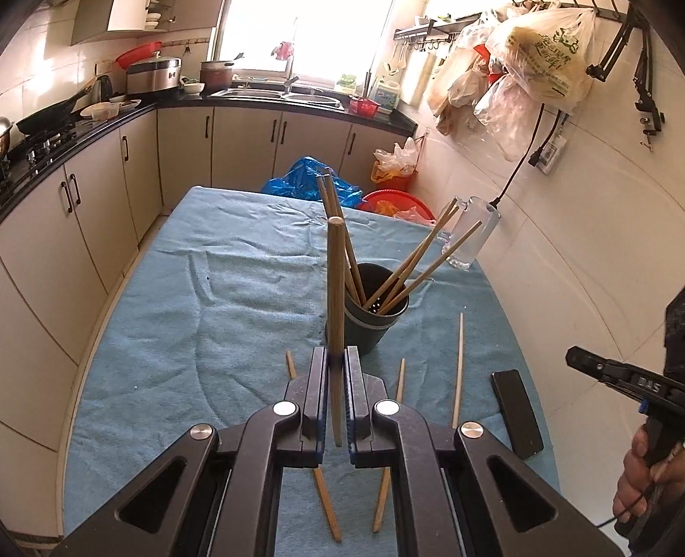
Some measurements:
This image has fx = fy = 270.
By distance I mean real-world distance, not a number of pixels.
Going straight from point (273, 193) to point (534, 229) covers 77.5 cm.
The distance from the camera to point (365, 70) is 149.9 cm.
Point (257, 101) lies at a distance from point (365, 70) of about 90.5 cm.
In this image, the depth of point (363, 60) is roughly 144.5 cm.
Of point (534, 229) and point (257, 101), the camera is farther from point (257, 101).
